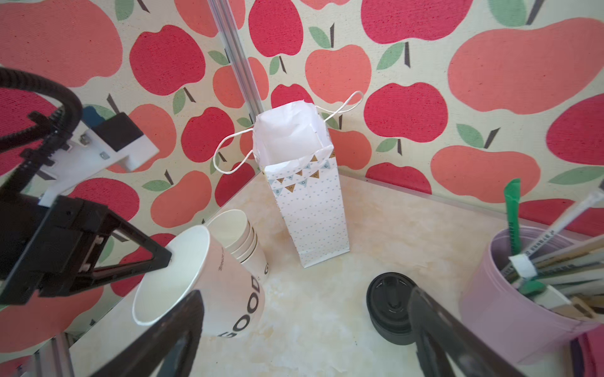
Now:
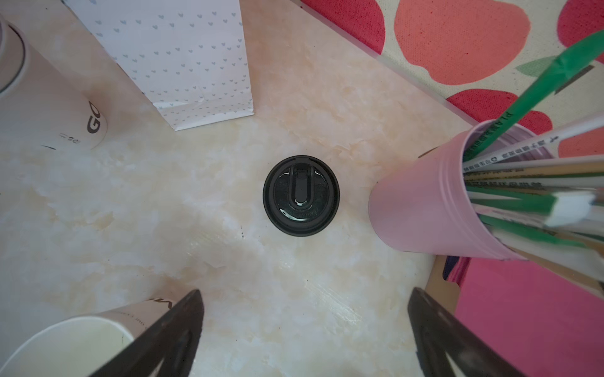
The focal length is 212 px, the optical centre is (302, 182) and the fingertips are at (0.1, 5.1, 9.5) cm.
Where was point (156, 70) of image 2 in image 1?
[304, 235]
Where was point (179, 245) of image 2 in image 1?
[312, 351]
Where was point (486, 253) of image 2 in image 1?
[559, 327]
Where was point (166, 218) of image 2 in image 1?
[303, 329]
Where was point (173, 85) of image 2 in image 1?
[310, 241]
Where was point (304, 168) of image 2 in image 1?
[391, 281]
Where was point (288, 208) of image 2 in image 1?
[386, 310]
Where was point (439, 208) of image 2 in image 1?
[502, 297]
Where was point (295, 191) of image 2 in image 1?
[388, 298]
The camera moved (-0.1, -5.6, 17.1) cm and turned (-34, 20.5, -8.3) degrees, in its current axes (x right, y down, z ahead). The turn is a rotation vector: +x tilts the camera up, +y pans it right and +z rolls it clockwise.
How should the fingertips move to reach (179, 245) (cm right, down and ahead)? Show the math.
Match in image 1: (312, 351)
Lens distortion: small, but non-square pixels can throw off triangulation
Depth by eye ≈ 26.0 cm
Right of the camera ≈ -15.3 cm
Down from the camera ≈ 7.2 cm
From the fingertips = (right, down, depth) - fingertips = (-15.3, 7.2, 26.0) - (0.1, 5.1, 9.5) = (-15.4, 2.1, 16.5) cm
Between the fingers? no
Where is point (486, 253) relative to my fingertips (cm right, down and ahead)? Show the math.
Match in image 1: (559, 327)
Lens distortion: small
Corrected for the turn = (559, 327) rotated by (34, -20.5, 8.3) degrees = (393, 186)
Parallax in x = 393 - 486 = -93 px
Pixels from centre = 393 - 302 = 91 px
Depth = (focal length · move right - pixels from centre · move ahead) / parallax = (212 · (-0.1) - 91 · 17.1) / (-93) = (-21.2 - 1556.1) / (-93) = -1577.3 / (-93) = 17.0 cm
Right of the camera ≈ 14.8 cm
Down from the camera ≈ 5.4 cm
From the fingertips = (right, down, depth) - fingertips = (14.8, 5.4, 17.0) - (0.1, 5.1, 9.5) = (14.7, 0.3, 7.5) cm
Between the fingers? no
